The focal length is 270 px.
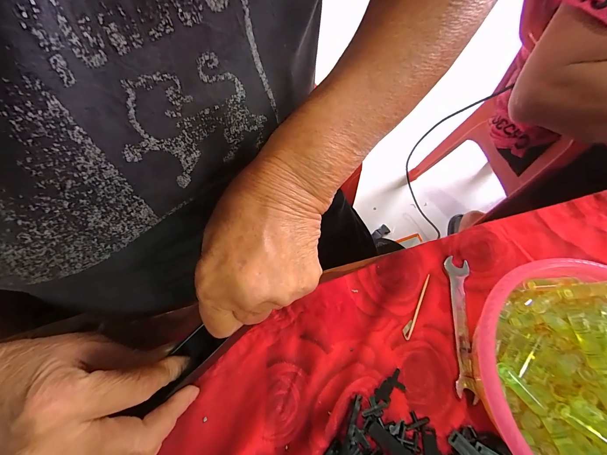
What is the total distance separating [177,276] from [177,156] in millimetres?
107

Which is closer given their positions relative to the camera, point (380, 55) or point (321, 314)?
point (380, 55)

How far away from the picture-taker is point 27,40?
86mm

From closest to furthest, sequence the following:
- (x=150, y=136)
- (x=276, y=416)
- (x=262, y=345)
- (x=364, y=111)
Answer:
(x=150, y=136) → (x=364, y=111) → (x=276, y=416) → (x=262, y=345)

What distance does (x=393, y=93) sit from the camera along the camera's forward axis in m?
0.162

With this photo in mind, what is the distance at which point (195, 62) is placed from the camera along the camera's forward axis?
13.2cm

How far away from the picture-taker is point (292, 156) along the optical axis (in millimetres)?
160

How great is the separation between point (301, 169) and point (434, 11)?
119 mm

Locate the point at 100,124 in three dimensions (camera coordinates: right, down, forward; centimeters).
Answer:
(-9.1, -4.6, 12.0)

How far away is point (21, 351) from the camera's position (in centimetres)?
16.3

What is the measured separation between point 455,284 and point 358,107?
0.188 metres

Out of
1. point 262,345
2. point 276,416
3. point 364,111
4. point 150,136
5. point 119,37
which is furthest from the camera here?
point 262,345

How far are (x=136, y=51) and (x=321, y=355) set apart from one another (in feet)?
0.746

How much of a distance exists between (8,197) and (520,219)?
384mm

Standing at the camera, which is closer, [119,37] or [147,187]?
[119,37]

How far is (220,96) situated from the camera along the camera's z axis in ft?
0.491

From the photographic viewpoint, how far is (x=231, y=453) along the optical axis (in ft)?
0.617

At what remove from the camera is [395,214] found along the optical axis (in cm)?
87.8

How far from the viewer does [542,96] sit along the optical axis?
1.187 feet

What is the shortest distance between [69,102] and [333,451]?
0.851ft

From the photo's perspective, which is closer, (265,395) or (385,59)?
(385,59)

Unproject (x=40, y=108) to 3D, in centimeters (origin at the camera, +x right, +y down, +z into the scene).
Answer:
(-9.8, -4.4, 9.9)

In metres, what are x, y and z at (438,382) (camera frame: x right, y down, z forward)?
(0.110, 0.126, 0.217)
